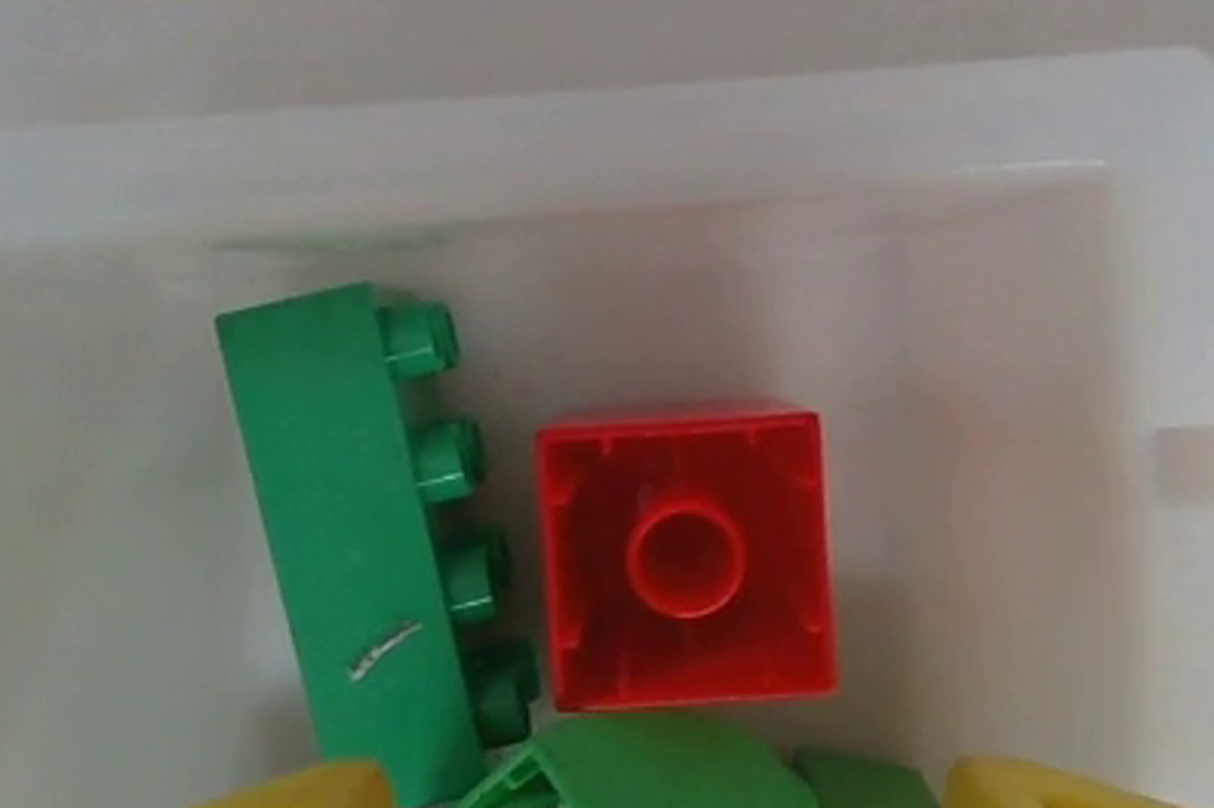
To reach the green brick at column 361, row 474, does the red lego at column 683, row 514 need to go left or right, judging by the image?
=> Left.
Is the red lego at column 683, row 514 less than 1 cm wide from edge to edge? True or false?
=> False.
